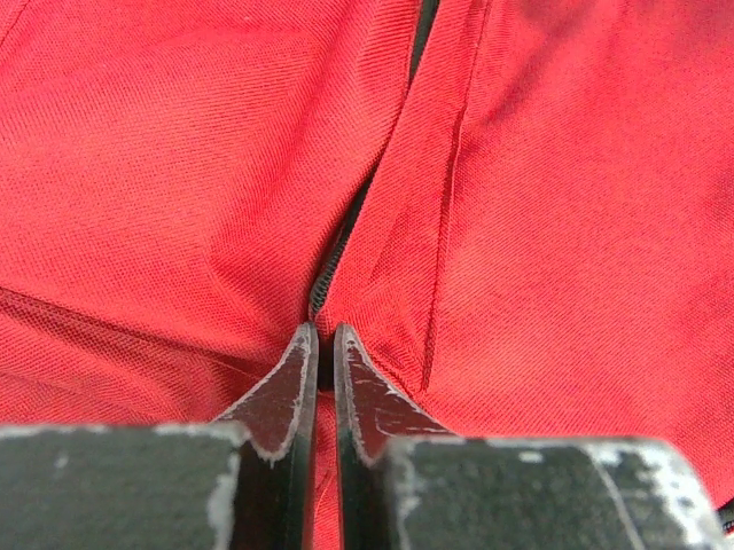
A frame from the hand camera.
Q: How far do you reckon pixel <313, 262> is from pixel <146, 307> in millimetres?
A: 52
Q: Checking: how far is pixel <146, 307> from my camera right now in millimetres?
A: 144
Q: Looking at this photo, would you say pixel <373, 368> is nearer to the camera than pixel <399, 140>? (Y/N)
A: Y
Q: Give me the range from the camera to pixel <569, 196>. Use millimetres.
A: 211
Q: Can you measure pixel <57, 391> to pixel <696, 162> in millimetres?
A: 274
